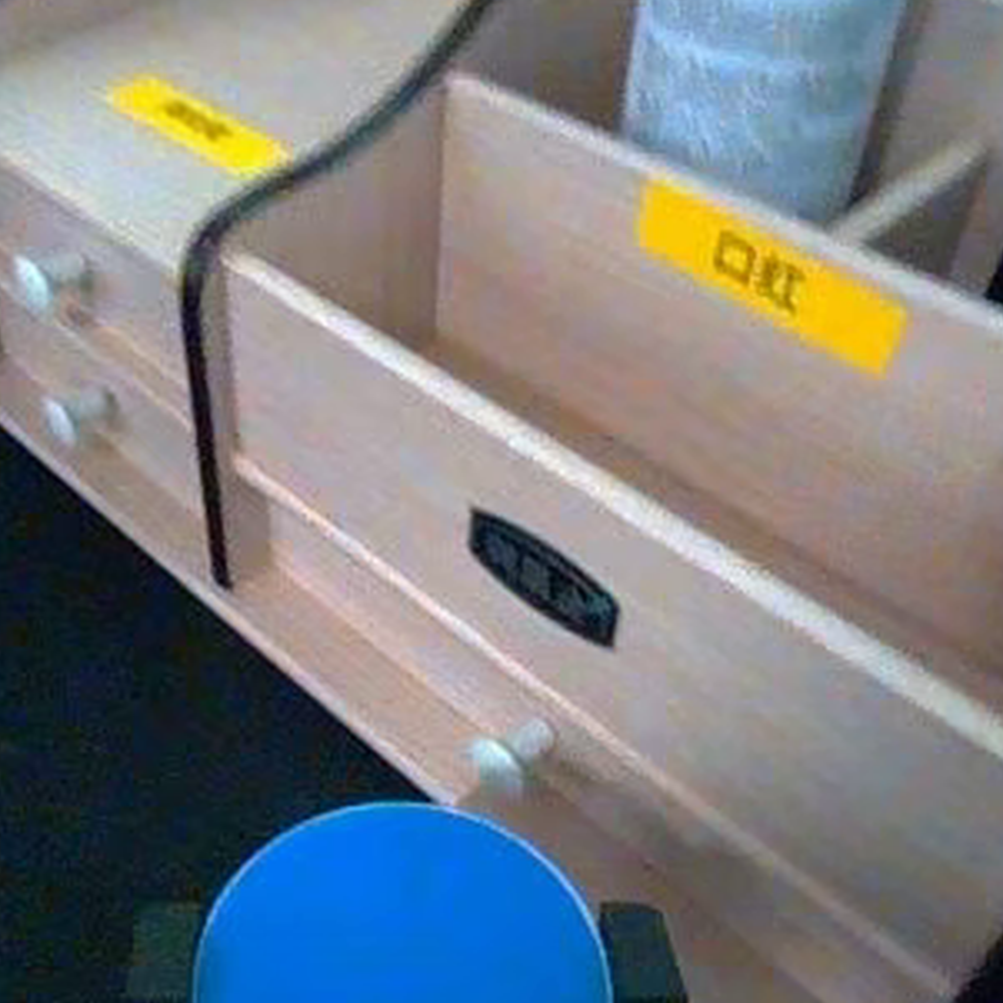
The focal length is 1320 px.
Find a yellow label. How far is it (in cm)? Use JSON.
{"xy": [734, 258], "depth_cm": 21.9}
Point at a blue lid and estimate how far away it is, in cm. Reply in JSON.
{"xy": [401, 998], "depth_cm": 14.9}
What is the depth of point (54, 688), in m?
0.280
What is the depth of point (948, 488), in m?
0.209
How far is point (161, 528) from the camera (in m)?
0.305
